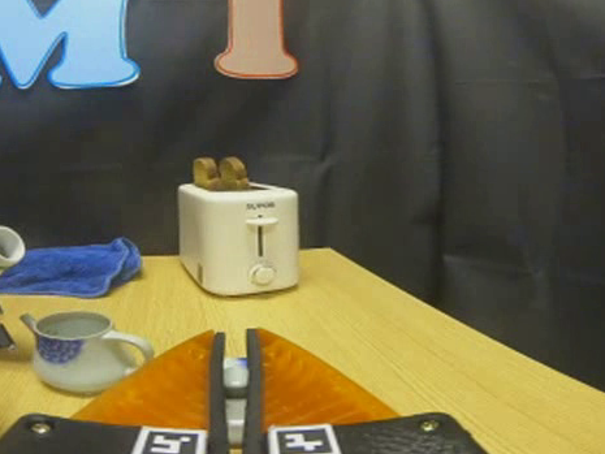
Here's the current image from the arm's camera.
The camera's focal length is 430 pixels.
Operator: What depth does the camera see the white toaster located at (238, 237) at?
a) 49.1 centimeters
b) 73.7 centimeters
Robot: a
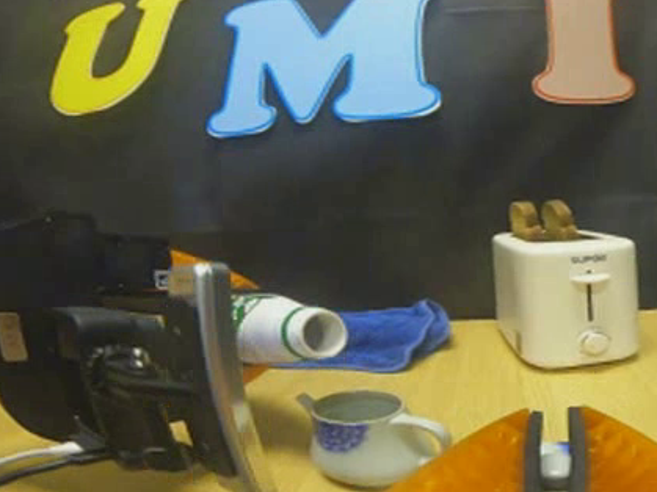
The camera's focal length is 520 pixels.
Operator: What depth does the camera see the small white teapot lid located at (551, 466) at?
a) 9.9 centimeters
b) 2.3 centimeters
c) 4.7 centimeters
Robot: a
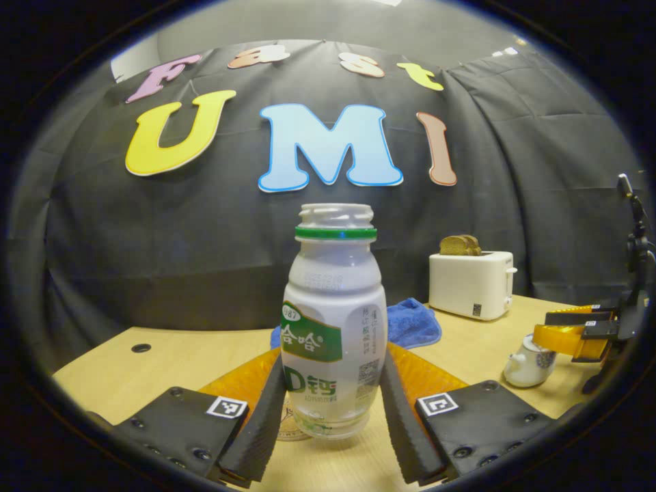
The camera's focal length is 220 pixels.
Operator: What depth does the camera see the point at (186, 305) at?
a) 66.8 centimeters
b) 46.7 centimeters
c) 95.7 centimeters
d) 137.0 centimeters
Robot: b
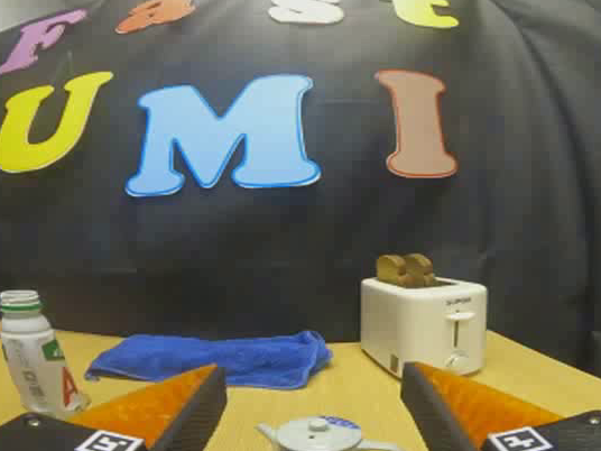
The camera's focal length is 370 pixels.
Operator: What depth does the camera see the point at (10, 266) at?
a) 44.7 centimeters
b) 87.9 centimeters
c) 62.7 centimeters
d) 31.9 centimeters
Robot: c
